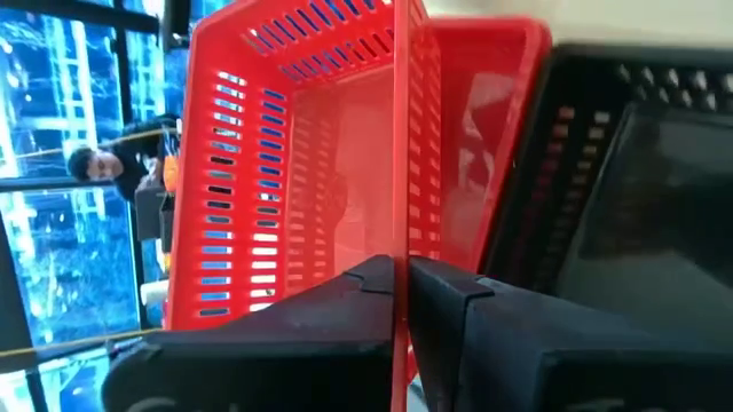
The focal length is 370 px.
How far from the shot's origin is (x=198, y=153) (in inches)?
7.83

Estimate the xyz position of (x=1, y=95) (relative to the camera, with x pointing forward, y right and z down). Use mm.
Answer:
(1935, -1935, -606)

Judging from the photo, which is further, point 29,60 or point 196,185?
point 29,60

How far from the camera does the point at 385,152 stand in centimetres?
20.4

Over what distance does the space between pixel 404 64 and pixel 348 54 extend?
0.103m

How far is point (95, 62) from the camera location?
7.007 feet

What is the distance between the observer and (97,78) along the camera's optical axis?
2145mm

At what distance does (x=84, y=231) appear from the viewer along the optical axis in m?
2.166

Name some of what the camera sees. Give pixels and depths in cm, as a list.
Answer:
- red basket [400, 218]: 10.4 cm

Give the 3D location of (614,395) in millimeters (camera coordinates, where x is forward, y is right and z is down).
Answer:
(37, 25, 19)

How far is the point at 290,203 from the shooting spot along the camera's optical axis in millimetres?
228

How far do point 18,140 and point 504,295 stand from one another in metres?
2.742

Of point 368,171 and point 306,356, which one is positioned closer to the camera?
point 306,356

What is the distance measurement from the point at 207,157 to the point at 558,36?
322 millimetres

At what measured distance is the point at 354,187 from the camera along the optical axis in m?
0.211

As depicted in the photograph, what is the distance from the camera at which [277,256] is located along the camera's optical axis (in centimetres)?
22.2

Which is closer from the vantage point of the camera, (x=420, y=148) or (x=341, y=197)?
(x=420, y=148)

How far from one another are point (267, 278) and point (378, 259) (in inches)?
5.36
